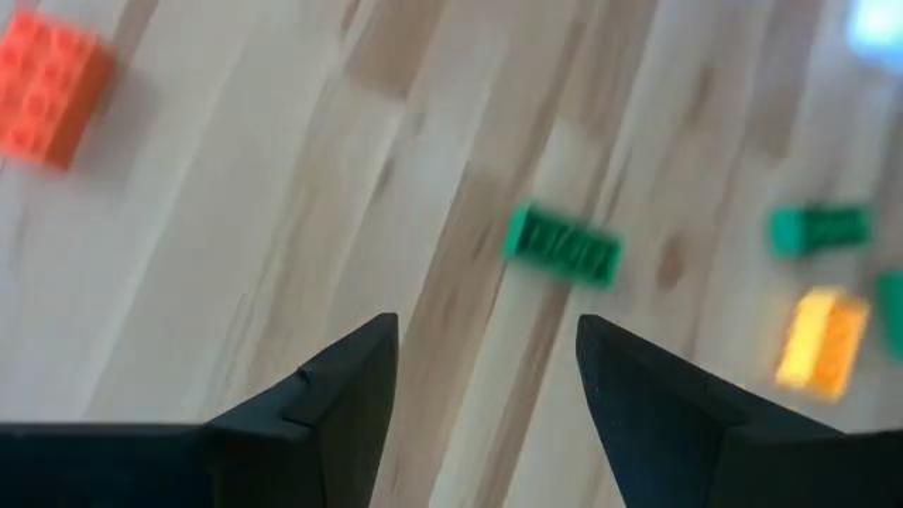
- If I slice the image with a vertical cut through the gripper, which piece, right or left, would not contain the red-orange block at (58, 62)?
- Right
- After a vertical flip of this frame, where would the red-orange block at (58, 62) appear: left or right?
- Left
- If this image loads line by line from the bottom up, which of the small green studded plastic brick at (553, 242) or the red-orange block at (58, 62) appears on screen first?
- The small green studded plastic brick
